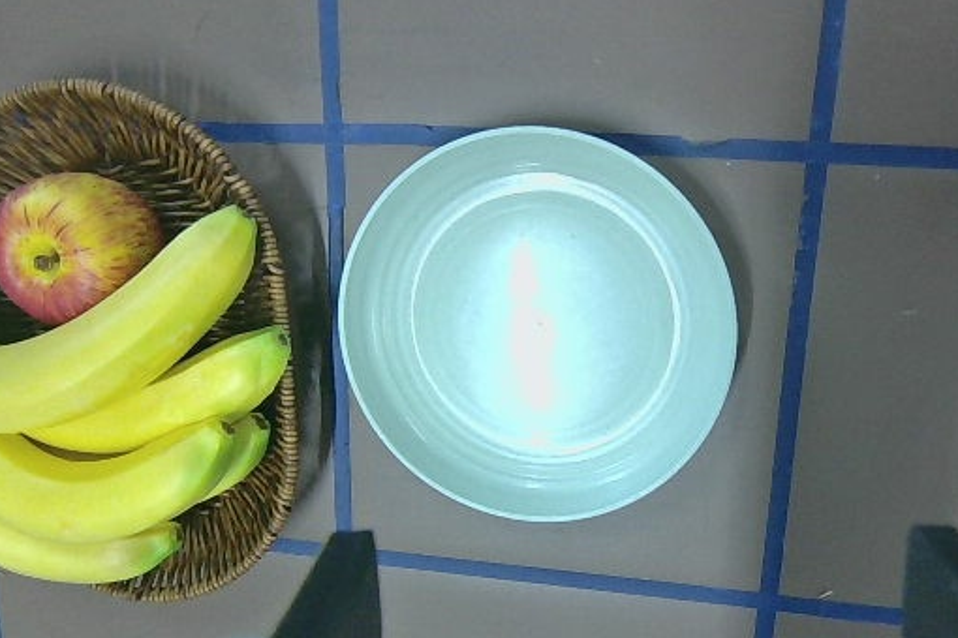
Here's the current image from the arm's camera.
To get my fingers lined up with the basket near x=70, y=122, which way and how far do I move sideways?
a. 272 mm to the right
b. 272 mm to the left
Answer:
b.
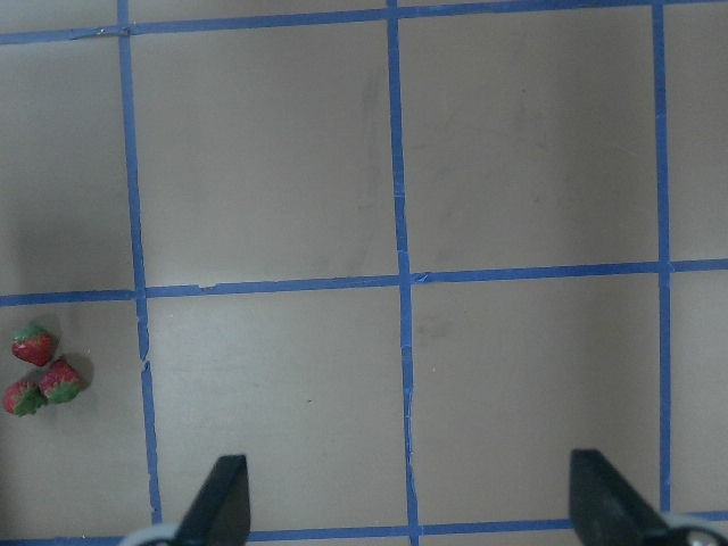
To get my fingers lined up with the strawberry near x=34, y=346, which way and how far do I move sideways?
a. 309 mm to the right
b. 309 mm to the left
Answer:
b.
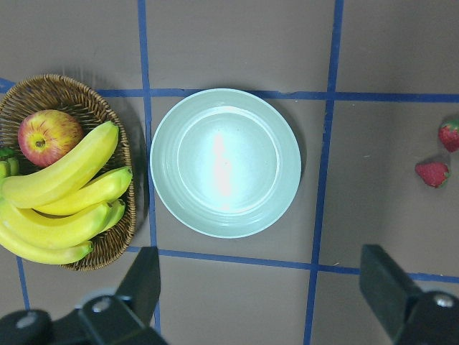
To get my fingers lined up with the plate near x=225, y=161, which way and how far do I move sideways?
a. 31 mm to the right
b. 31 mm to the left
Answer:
b.
